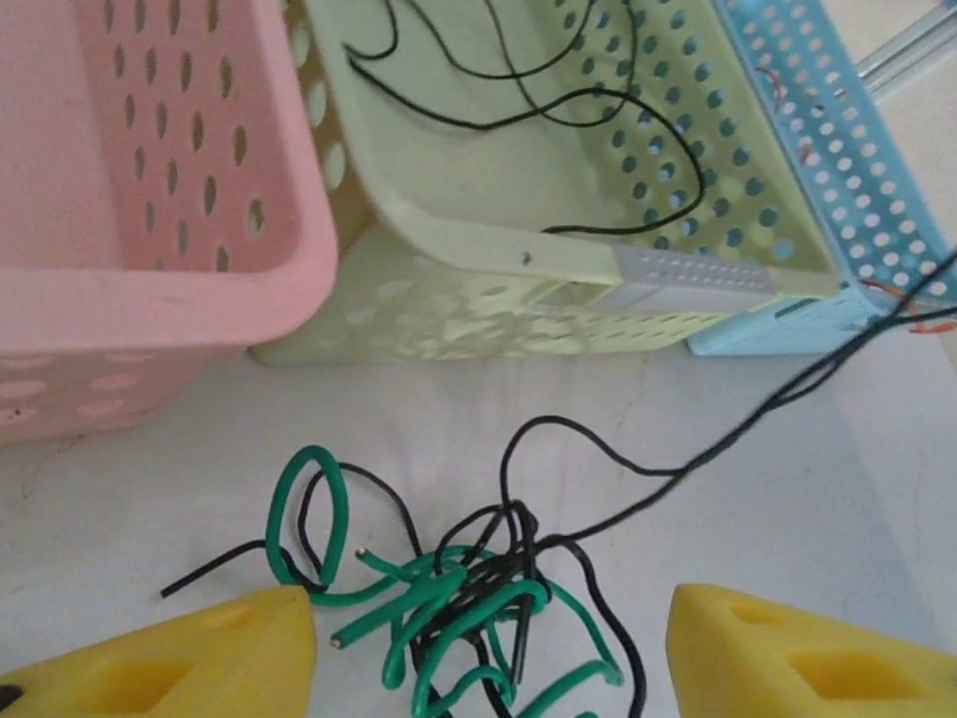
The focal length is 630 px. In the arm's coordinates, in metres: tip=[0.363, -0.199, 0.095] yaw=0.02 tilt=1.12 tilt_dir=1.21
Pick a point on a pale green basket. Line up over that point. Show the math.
Pale green basket: pixel (436, 303)
Spot straight below the gripper: (289, 668)
Offset right in the picture ≈ 0.004 m
Offset up in the picture ≈ 0.077 m
Picture right, in the arm's axes = (cos(yaw), sin(yaw)) = (cos(0.02), sin(0.02)) = (1.000, 0.020)
Picture up, in the arm's axes = (-sin(yaw), cos(yaw)) = (-0.020, 1.000)
Move = offset right × picture right + offset up × picture up = 0.004 × (1.000, 0.020) + 0.077 × (-0.020, 1.000) = (0.002, 0.077) m
Goal = tip + move = (0.363, -0.199) + (0.002, 0.077) = (0.365, -0.122) m
Length of the move = √(0.002² + 0.077²) = 0.077 m
Already lined up (within 0.02 m)? 0.077 ≥ 0.02, so no
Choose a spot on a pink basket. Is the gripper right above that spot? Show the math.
Pink basket: pixel (151, 232)
Spot straight below the gripper: (289, 668)
Offset right in the picture ≈ -0.057 m
Offset up in the picture ≈ 0.084 m
Picture right, in the arm's axes = (cos(yaw), sin(yaw)) = (cos(0.02), sin(0.02)) = (1.000, 0.020)
Picture up, in the arm's axes = (-sin(yaw), cos(yaw)) = (-0.020, 1.000)
Move = offset right × picture right + offset up × picture up = -0.057 × (1.000, 0.020) + 0.084 × (-0.020, 1.000) = (-0.059, 0.083) m
Goal = tip + move = (0.363, -0.199) + (-0.059, 0.083) = (0.304, -0.116) m
Length of the move = √((-0.059)² + 0.083²) = 0.102 m
Lined up (within 0.02 m)? 0.102 ≥ 0.02, so no
